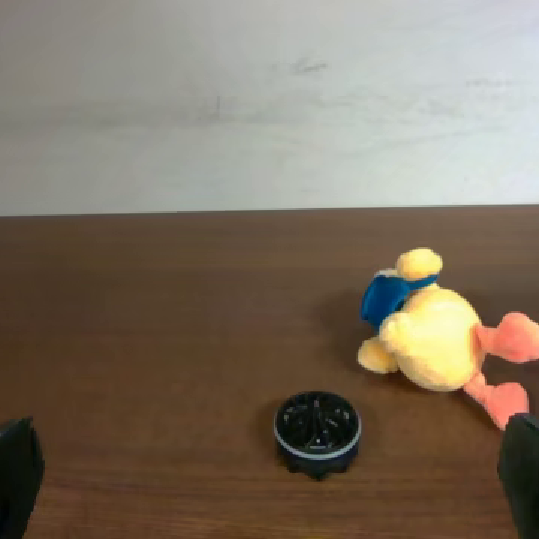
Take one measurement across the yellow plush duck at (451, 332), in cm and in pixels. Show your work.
Real size: about 10.7 cm
Opposite edges: (367, 295), (518, 362)
Size in pixels = sqrt((518 - 367)^2 + (362 - 295)^2) = 165 px
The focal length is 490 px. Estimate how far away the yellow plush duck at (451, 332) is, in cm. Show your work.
Depth = focal length * real size / size in pixels = 490 * 10.7 / 165 = 31.8 cm
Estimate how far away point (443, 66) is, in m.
0.53
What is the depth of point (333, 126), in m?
0.57
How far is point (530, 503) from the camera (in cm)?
8.5
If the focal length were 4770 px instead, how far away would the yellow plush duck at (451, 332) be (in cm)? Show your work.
Depth = focal length * real size / size in pixels = 4770 * 10.7 / 165 = 309.3 cm
